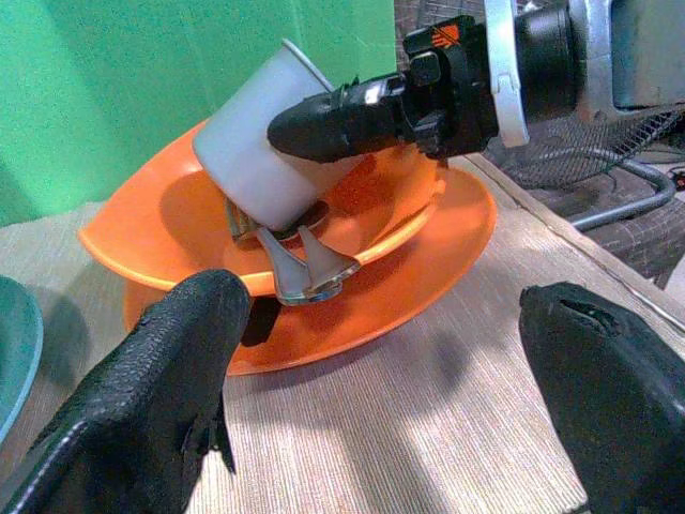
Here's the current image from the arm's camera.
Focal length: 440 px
more remote of the spot at pixel (469,31) and the spot at pixel (123,104)	the spot at pixel (123,104)
more remote of the spot at pixel (663,447) and the spot at pixel (356,221)	the spot at pixel (356,221)
more remote of the spot at pixel (370,344) and the spot at pixel (392,92)	the spot at pixel (370,344)
